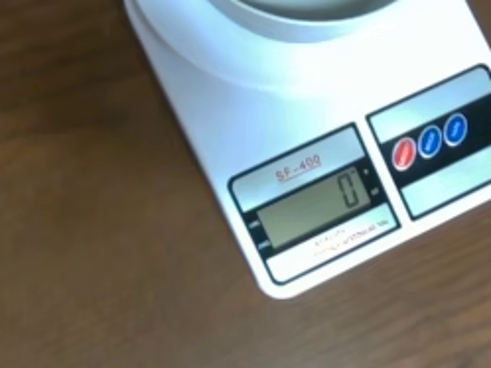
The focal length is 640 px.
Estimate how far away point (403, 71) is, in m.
0.307
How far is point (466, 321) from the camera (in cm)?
32.6
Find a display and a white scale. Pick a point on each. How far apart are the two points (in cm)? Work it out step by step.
Display: at (332, 199), depth ≈ 30.3 cm
White scale: at (357, 136), depth ≈ 30.4 cm
Gap in the image plane ≈ 3.2 cm
Depth gap = 30.4 - 30.3 = 0.1 cm
Straight-line distance = √(gap in the image plane² + depth gap²) = √(3.2² + 0.1²) = 3.2 cm
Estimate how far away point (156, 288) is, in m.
0.309
